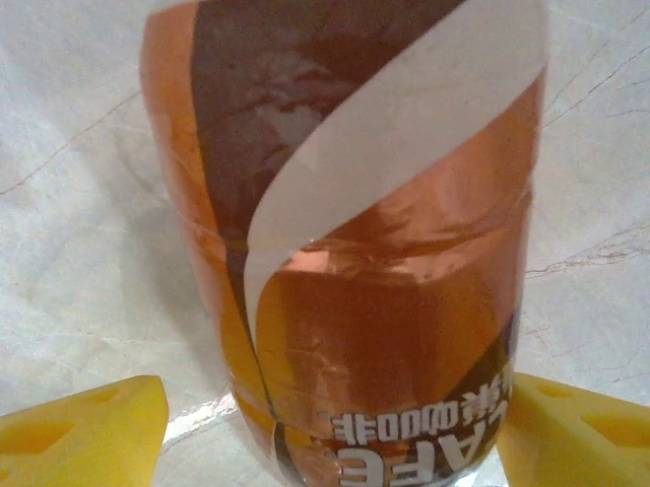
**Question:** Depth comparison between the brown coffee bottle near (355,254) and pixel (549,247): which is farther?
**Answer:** Pixel (549,247) sits farther back.

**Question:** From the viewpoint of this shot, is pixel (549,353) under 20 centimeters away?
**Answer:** yes

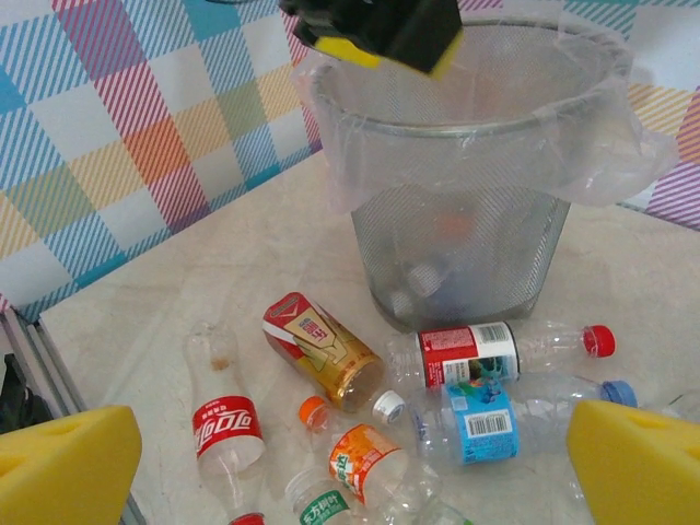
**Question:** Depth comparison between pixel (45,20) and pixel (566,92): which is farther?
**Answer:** Pixel (45,20) sits farther back.

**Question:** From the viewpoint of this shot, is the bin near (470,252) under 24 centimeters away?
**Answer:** no

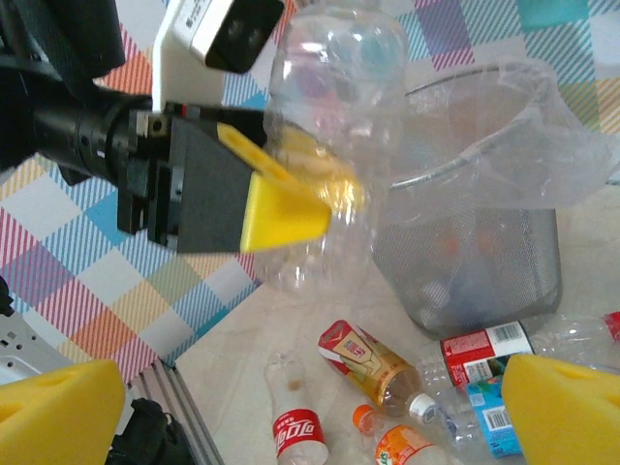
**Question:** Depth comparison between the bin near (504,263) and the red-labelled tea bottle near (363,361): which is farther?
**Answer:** The red-labelled tea bottle sits farther back.

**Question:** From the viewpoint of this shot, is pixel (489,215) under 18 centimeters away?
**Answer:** no

